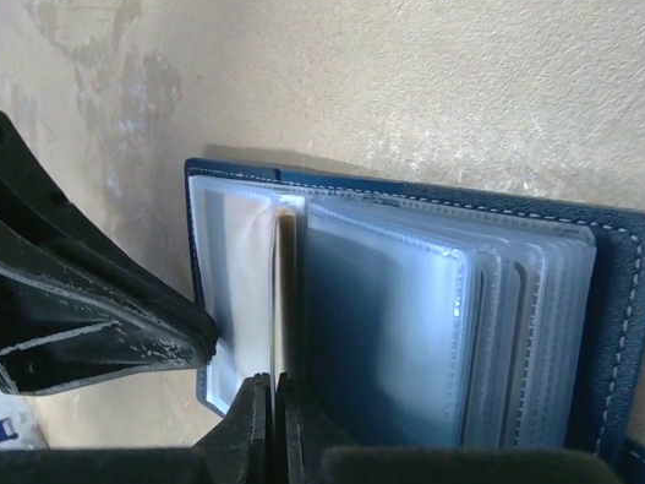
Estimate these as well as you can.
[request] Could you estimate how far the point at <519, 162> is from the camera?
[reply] 11.5 cm.
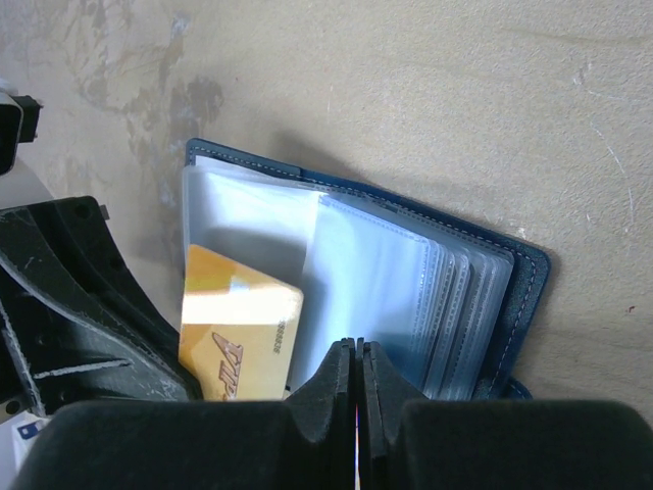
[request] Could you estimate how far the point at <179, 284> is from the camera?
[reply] 29.7 cm.
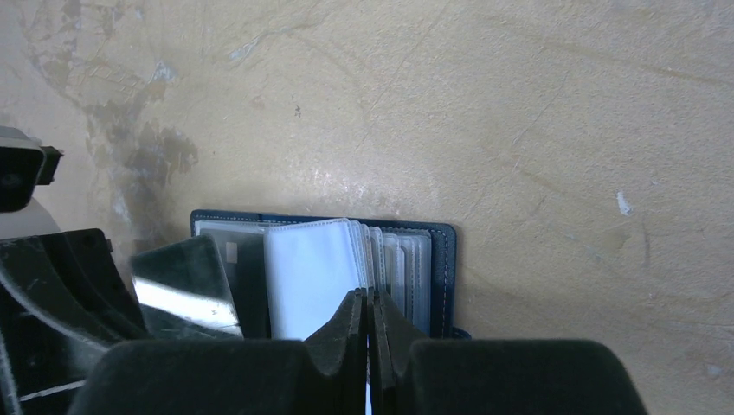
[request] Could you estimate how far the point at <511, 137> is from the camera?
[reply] 14.3 cm.
